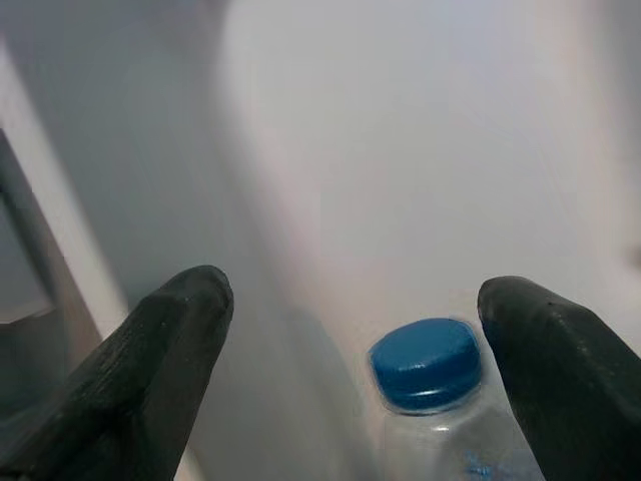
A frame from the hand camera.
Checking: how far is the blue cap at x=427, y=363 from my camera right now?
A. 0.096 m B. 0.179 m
A
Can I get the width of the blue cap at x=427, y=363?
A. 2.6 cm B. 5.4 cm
A
